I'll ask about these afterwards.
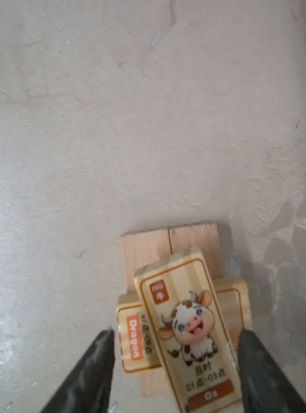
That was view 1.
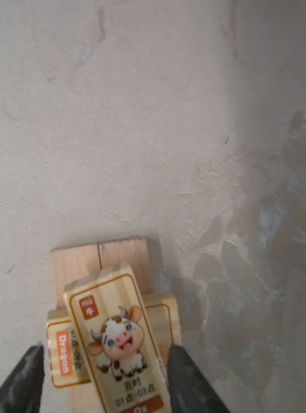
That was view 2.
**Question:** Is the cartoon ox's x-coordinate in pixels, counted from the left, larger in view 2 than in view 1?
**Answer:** no

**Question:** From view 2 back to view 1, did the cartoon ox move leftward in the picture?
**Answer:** no

